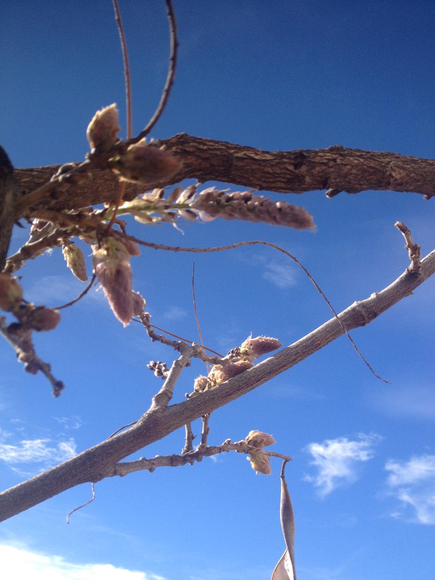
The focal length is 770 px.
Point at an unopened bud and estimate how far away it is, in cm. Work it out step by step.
Pixel: (145, 163)
Edges: (109, 162), (180, 165)
Size in pixels = √((180 − 109)² + (165 − 162)²) = 71 px
Real size ≈ 2.5 cm
Distance from the camera = focal length × real size / size in pixels = 770 × 2.5 / 71 = 27.1 cm
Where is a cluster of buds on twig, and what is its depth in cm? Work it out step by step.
Pixel: (214, 208)
Edges: (123, 204), (311, 216)
Size in pixels = √((311 − 123)² + (216 − 204)²) = 188 px
Real size ≈ 7.6 cm
Distance from the camera = focal length × real size / size in pixels = 770 × 7.6 / 188 = 31.1 cm
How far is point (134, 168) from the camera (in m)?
0.273
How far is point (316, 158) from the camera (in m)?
0.370
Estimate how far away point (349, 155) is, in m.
0.384
